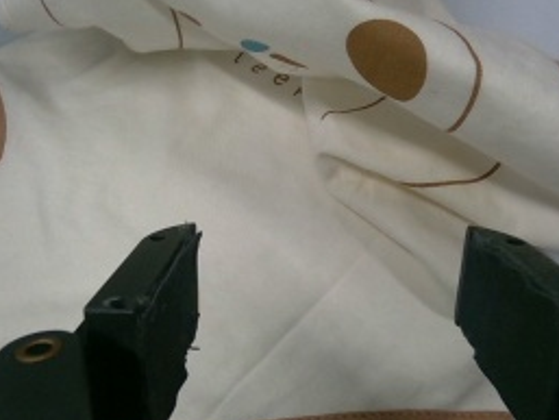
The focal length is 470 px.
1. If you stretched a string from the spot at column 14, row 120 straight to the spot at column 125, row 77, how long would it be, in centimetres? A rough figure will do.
6 cm
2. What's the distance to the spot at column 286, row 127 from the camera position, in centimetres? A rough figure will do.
That's 20 cm.
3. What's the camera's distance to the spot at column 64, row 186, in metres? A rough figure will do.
Approximately 0.21 m.
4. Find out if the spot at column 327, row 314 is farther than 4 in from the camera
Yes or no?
Yes
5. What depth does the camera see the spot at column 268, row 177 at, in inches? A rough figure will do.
The spot at column 268, row 177 sits about 7 in away.
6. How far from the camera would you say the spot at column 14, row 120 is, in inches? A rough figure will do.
That's 9 in.
